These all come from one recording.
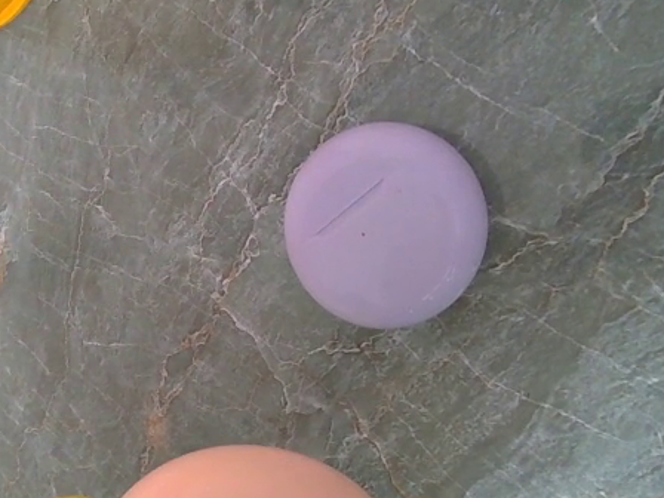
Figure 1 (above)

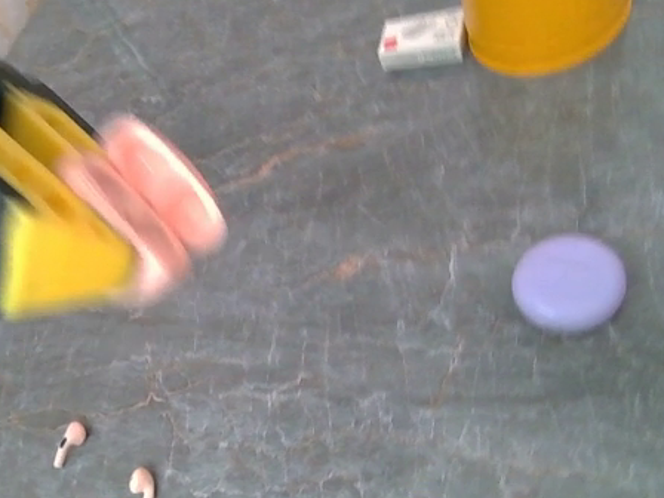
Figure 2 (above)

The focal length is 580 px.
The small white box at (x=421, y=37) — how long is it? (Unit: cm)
5.6

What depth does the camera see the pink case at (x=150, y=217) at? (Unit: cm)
18.4

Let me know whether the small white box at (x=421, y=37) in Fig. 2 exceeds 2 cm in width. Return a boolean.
true

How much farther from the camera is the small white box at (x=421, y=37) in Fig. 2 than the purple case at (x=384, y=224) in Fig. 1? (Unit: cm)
25.4

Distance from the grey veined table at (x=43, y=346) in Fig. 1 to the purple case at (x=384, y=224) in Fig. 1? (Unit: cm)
16.7

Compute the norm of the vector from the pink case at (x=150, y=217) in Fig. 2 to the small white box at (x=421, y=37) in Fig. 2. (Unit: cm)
29.1

